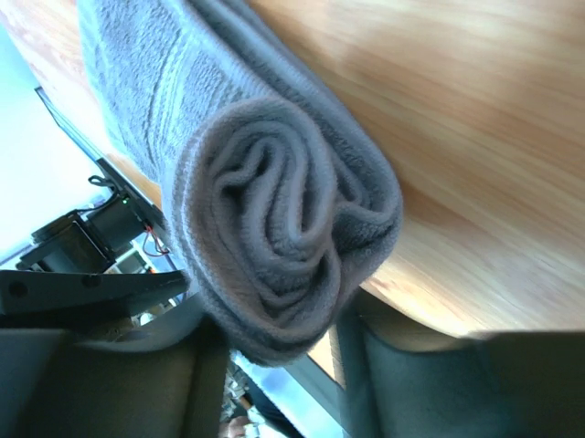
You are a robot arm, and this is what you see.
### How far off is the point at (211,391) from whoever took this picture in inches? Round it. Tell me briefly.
Roughly 3 inches from the viewpoint.

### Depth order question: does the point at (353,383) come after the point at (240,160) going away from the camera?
no

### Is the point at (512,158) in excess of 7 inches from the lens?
no

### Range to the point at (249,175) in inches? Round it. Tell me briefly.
It's roughly 4 inches from the lens.

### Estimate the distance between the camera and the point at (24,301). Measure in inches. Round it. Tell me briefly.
I'd estimate 6 inches.

